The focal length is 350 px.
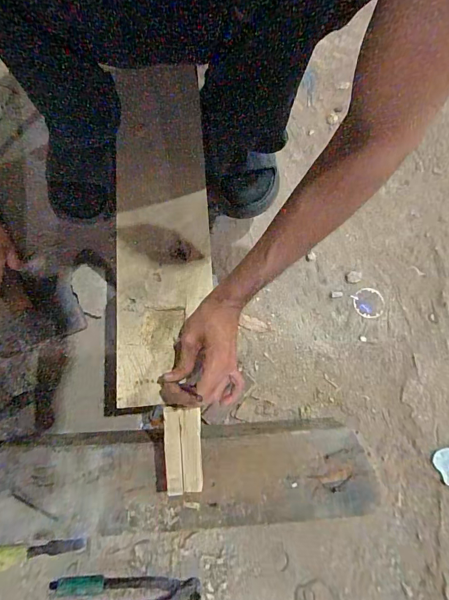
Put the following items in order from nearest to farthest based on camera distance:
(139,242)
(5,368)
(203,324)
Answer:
(203,324) < (139,242) < (5,368)

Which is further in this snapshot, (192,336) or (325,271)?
(325,271)

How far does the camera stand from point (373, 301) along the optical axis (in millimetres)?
668

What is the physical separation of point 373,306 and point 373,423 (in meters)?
0.192

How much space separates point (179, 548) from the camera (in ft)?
1.880

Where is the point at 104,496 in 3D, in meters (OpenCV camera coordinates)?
(-0.165, 0.259, 0.499)

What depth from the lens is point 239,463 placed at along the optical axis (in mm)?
539

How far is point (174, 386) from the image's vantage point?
439 millimetres

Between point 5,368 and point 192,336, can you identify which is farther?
point 5,368

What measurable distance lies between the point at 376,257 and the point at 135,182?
1.530 feet

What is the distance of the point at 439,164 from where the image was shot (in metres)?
0.724

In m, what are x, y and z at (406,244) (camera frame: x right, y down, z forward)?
(0.342, -0.113, 0.706)

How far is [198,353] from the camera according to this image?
0.436 meters

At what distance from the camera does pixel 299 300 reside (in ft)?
2.157

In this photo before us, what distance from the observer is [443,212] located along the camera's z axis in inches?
28.35

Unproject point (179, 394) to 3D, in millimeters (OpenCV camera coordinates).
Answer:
(-57, 109, 438)

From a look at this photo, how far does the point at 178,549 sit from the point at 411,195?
73.8cm

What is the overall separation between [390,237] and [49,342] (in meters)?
0.647

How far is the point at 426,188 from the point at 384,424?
45.3 cm

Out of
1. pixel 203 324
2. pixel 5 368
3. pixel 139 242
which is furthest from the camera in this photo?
pixel 5 368

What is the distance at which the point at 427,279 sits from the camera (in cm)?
69.5

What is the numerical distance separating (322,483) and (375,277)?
0.354m
